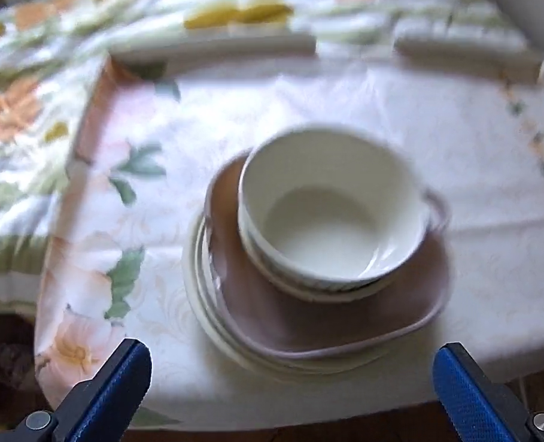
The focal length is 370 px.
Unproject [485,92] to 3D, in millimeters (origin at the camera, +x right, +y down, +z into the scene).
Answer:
(282, -177, 412)

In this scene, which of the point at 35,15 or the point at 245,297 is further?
the point at 35,15

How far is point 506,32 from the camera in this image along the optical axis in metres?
0.793

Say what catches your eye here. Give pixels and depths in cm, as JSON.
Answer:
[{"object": "cream ceramic bowls", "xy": [329, 221], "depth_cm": 26.0}, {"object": "mauve squarish plate", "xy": [294, 319], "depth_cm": 21.4}]

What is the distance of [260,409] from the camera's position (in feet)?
0.853

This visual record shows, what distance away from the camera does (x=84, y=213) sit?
0.330m

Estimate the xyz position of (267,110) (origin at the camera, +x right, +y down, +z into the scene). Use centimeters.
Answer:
(-0.5, -12.0, 38.9)

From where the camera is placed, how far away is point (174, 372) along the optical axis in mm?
262

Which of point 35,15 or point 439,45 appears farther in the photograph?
point 35,15

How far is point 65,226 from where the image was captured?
31.2 cm

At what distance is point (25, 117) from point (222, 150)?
24.29 inches

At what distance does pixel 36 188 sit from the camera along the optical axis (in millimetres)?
571

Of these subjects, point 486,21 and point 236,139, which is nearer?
point 236,139

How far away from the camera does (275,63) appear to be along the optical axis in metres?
0.419

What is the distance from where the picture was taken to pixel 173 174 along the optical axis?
351mm

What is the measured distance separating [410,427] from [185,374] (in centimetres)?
82.5

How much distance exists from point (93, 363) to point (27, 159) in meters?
0.553

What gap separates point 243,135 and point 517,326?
0.326 m
